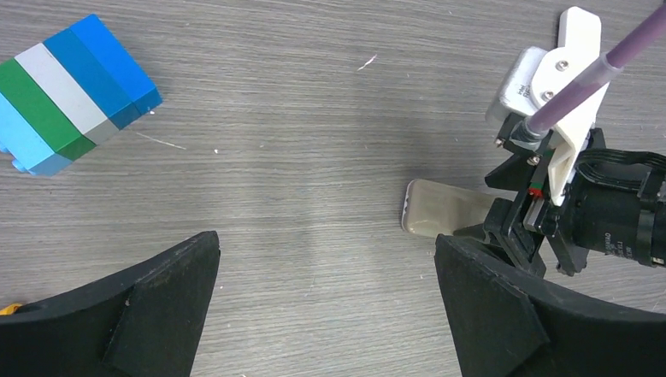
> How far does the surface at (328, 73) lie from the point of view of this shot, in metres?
Close to 0.33 m.
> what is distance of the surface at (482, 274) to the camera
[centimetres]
I'd estimate 10 cm.
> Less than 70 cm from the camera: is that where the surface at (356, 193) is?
Yes.
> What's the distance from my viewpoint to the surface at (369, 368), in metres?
It's roughly 0.31 m from the lens.
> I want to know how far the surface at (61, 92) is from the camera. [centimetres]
Around 24 cm.
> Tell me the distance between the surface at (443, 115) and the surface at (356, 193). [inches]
It's about 5 in.
